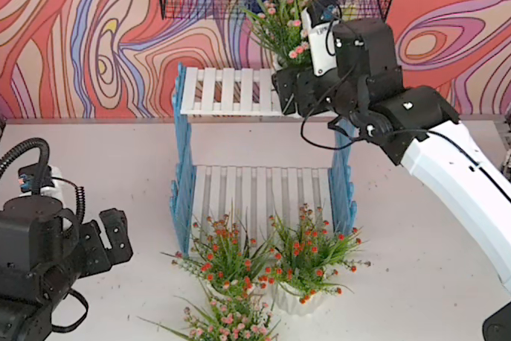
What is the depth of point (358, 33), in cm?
59.5
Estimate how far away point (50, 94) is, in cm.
120.7
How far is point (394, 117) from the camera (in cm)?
57.8
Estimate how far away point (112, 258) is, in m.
0.66
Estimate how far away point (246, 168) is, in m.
1.12
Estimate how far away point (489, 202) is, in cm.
52.9
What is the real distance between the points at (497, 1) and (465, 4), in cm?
5.8
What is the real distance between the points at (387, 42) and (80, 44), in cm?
71.2
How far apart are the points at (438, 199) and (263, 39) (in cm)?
35.5
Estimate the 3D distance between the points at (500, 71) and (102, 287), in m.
0.94
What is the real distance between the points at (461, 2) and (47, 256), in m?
0.90
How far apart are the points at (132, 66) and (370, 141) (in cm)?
68.6
